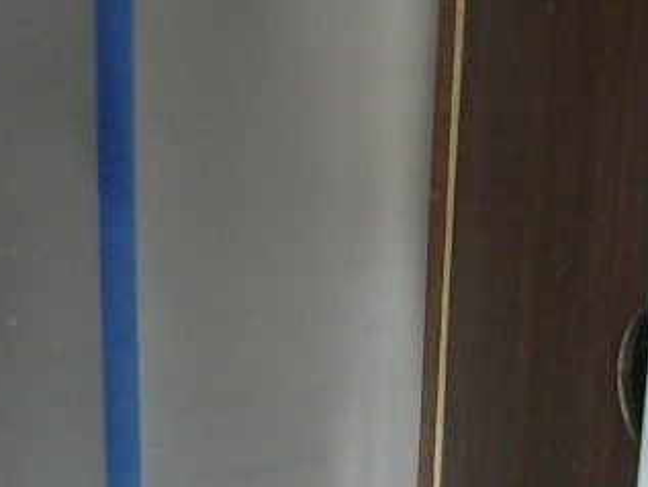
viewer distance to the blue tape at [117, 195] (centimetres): 26.2
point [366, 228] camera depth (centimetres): 29.1
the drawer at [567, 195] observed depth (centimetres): 23.1
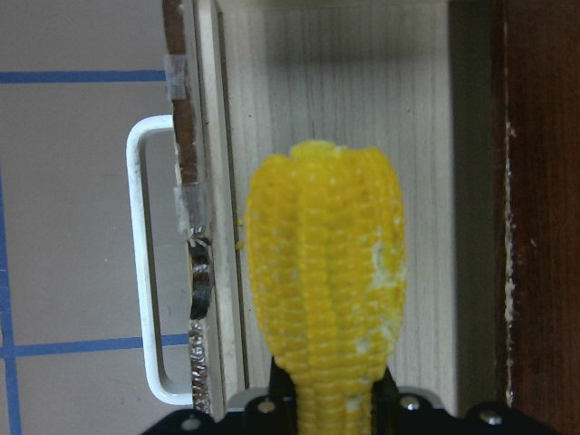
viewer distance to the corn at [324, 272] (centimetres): 11.8
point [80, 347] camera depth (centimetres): 38.0
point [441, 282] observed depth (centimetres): 28.1
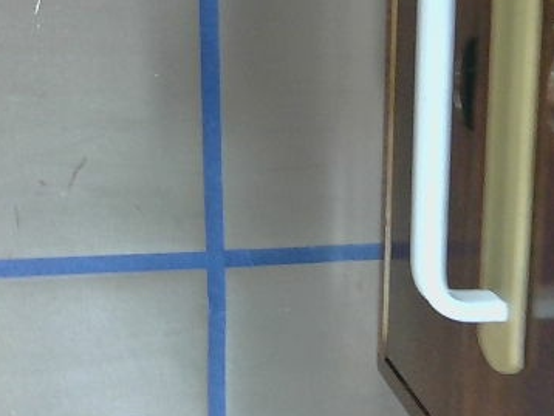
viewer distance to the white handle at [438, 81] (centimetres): 23.3
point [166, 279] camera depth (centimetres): 39.5
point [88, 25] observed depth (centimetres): 36.0
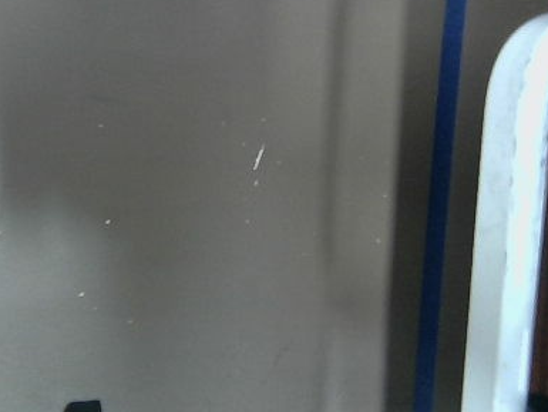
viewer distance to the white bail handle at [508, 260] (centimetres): 14.6
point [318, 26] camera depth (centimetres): 26.7
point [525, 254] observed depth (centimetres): 14.6
